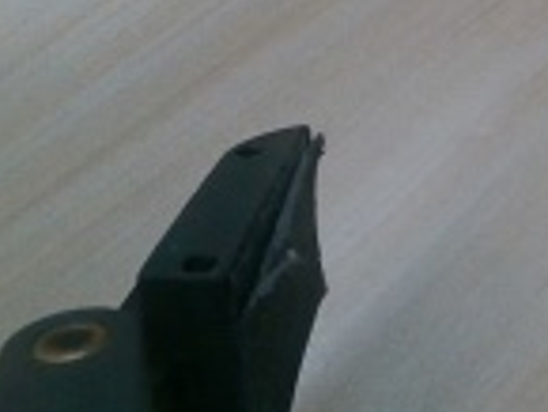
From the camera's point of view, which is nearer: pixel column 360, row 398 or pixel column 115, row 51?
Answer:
Pixel column 360, row 398.
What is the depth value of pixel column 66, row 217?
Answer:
15.9 centimeters.
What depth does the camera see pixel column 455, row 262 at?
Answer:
15.1 centimeters.
